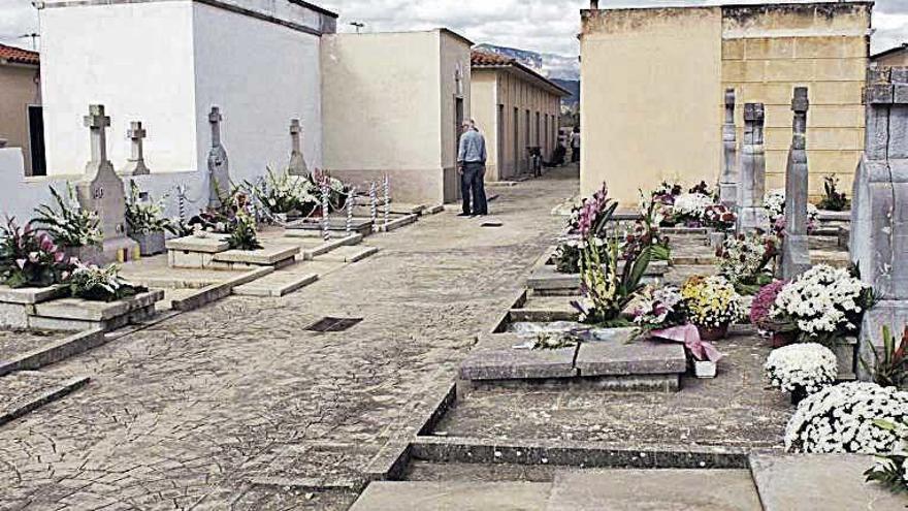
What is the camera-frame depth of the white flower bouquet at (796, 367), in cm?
557.4
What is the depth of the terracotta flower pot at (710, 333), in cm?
727.0
